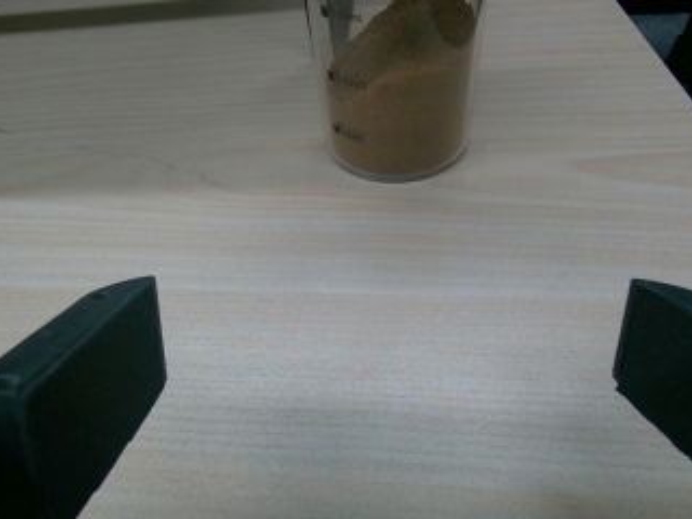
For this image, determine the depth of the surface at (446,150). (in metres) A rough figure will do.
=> approx. 0.21 metres
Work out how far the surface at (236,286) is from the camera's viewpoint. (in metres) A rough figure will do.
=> approx. 0.18 metres
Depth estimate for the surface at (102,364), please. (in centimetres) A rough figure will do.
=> approx. 7 centimetres
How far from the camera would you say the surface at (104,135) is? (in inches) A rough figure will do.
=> approx. 10 inches
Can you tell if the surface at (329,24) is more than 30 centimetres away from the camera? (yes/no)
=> no
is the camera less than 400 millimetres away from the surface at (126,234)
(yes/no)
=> yes
